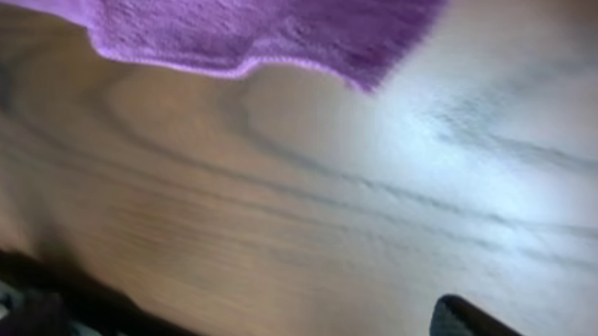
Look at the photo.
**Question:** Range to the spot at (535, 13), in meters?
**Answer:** 0.127 meters

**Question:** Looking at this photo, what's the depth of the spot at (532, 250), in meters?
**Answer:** 0.158 meters

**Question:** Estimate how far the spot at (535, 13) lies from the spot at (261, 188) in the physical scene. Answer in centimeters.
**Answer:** 12.3 centimeters

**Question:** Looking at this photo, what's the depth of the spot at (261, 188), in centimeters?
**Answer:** 20.9 centimeters

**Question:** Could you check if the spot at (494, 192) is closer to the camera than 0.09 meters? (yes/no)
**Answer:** No

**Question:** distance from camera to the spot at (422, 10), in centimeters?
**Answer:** 12.4 centimeters

